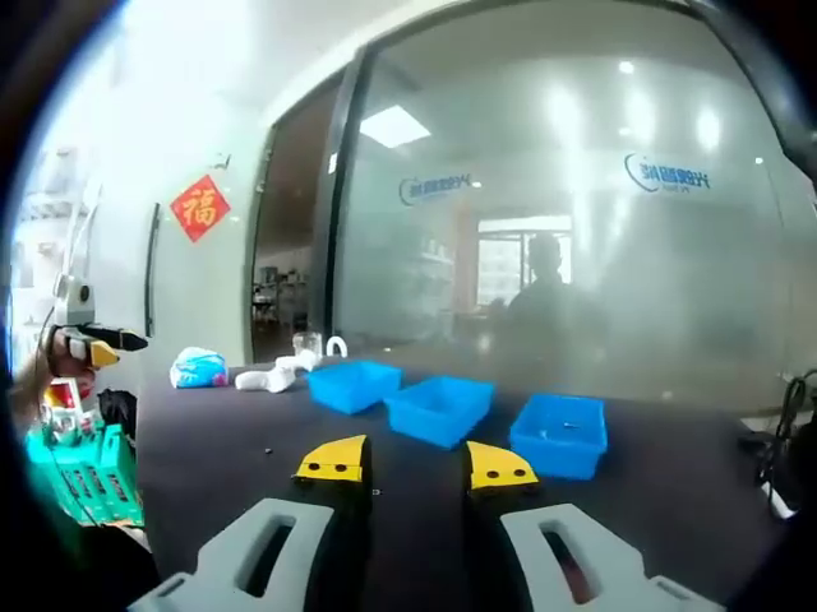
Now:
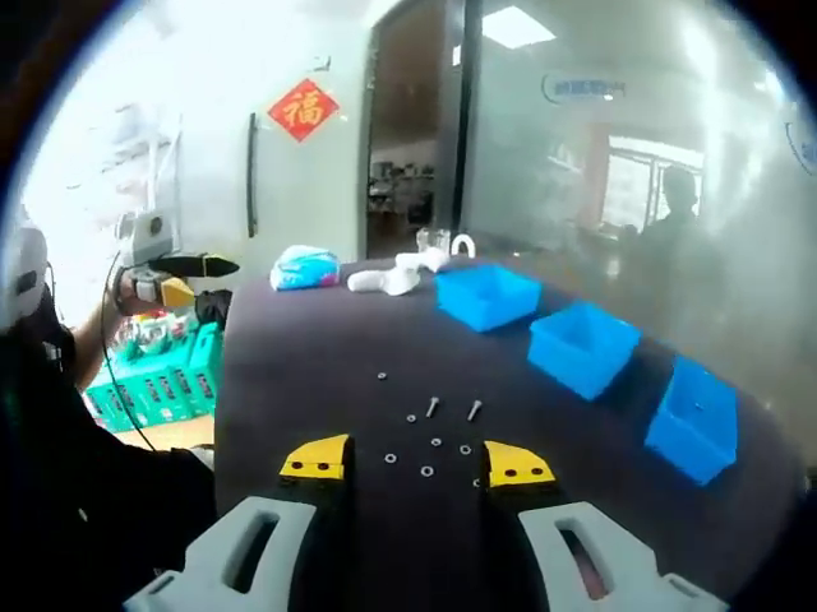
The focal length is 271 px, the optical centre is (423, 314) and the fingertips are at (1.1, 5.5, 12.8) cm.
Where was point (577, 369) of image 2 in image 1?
[436, 426]
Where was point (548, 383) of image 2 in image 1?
[411, 442]
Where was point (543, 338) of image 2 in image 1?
[400, 407]
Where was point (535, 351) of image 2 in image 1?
[395, 419]
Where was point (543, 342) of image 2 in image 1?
[401, 411]
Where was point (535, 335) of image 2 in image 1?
[392, 406]
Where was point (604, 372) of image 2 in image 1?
[463, 424]
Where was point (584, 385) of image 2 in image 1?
[444, 438]
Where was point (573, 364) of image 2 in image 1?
[432, 422]
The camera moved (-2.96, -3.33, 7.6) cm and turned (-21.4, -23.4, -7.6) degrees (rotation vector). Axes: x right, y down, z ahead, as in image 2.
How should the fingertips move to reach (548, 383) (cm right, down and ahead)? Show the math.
Same point in image 1: (411, 442)
Lens distortion: too large to triangulate
Depth ~ 29.1 cm
Right of the camera ~ 14.8 cm
Down from the camera ~ 8.2 cm
From the fingertips = (right, down, depth) - fingertips = (14.8, 8.2, 29.1) - (1.1, 5.5, 12.8) = (13.7, 2.7, 16.3) cm
Between the fingers? no
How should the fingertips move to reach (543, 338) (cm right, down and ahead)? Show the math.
Same point in image 1: (400, 407)
Lens distortion: too large to triangulate
Depth ~ 30.5 cm
Right of the camera ~ 14.5 cm
Down from the camera ~ 2.9 cm
From the fingertips = (right, down, depth) - fingertips = (14.5, 2.9, 30.5) - (1.1, 5.5, 12.8) = (13.4, -2.6, 17.7) cm
Between the fingers? no
